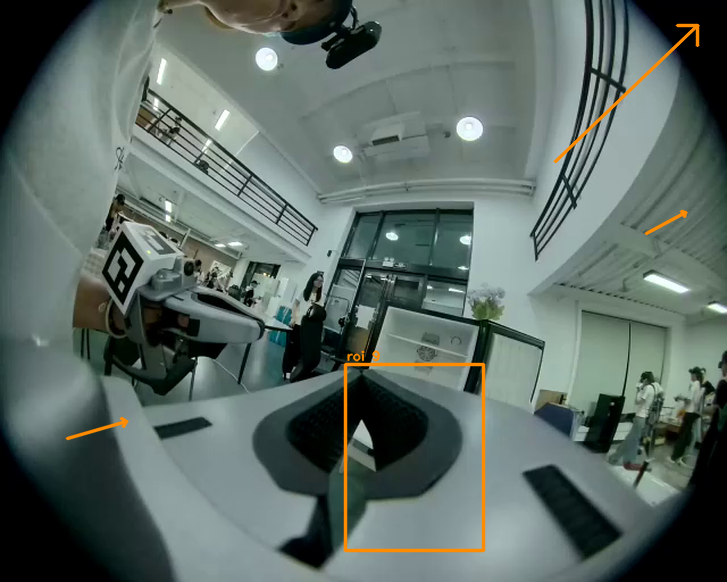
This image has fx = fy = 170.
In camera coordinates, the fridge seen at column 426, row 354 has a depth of 0.8 meters.
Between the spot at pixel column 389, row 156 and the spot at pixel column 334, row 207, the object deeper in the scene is the spot at pixel column 334, row 207.
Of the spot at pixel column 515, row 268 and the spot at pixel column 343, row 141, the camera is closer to the spot at pixel column 515, row 268.
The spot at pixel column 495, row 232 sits 3.1 meters from the camera.
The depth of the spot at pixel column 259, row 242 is 4.5 meters.
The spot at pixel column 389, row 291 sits 4.2 meters from the camera.
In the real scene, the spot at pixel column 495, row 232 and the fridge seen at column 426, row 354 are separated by 3.7 meters, point to point.
